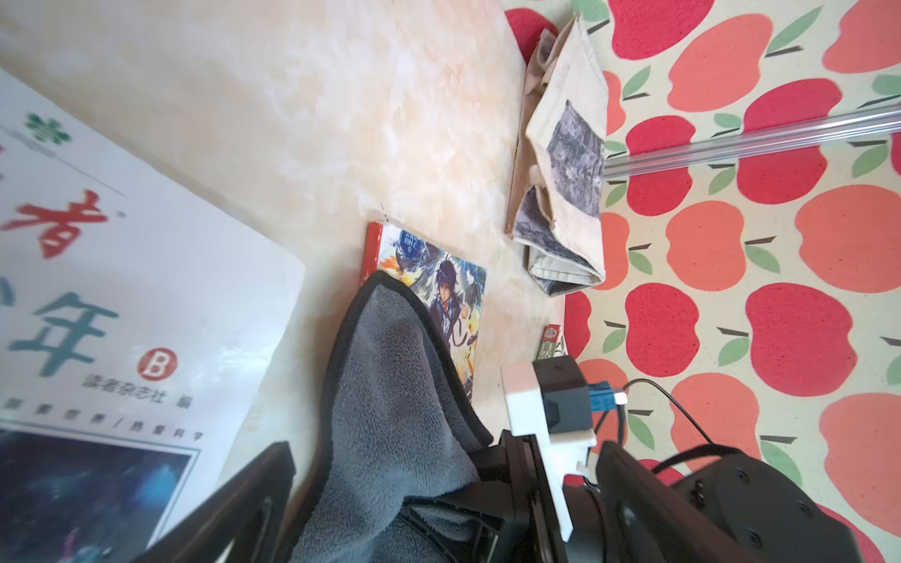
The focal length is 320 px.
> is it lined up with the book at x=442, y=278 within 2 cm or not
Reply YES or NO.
NO
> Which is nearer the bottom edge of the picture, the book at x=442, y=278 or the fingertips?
The fingertips are closer to the bottom edge than the book at x=442, y=278.
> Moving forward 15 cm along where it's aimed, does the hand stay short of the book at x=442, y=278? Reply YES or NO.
YES
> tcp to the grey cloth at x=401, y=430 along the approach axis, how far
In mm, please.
The grey cloth at x=401, y=430 is 62 mm ahead.
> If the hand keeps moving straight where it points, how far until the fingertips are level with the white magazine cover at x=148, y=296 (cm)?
About 3.5 cm along the axis.
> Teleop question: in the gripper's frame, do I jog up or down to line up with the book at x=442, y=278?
In gripper coordinates, pointing straight at the book at x=442, y=278 requires the gripper to move down.
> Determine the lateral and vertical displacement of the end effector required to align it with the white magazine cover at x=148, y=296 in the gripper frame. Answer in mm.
Move the gripper 106 mm to the left and 31 mm up.
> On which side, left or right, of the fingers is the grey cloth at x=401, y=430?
Left.
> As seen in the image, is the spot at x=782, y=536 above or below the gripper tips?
The spot at x=782, y=536 appears below the gripper tips in the image.
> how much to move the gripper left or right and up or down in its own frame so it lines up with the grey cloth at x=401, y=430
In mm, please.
To line the gripper up with the grey cloth at x=401, y=430 in its own frame, it should move 25 mm to the left and 69 mm down.
